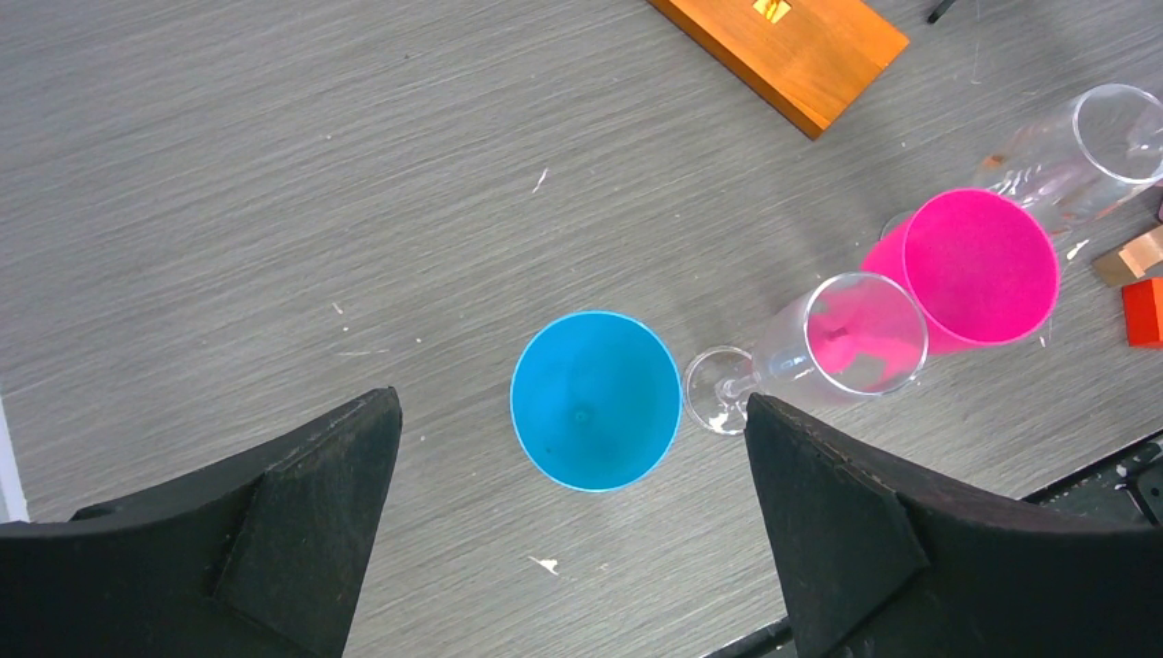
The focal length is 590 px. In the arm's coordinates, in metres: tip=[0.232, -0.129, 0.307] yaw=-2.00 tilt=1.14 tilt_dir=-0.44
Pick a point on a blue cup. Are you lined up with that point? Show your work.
Blue cup: pixel (608, 363)
Spot straight below the gripper: (559, 460)
Error right in the image ≈ 0.027 m
Error up in the image ≈ 0.051 m
Image right, in the arm's axes = (cos(yaw), sin(yaw)) = (cos(-2.00), sin(-2.00)) = (-0.416, -0.909)
Image up, in the arm's axes = (-sin(yaw), cos(yaw)) = (0.909, -0.416)
Move = error right × image right + error up × image up = 0.027 × (-0.416, -0.909) + 0.051 × (0.909, -0.416) = (0.035, -0.046) m
New position = tip + move = (0.232, -0.129) + (0.035, -0.046) = (0.267, -0.175) m
Distance to move = √(0.035² + (-0.046)²) = 0.058 m
Lined up (within 0.02 m)? 0.058 ≥ 0.02, so no
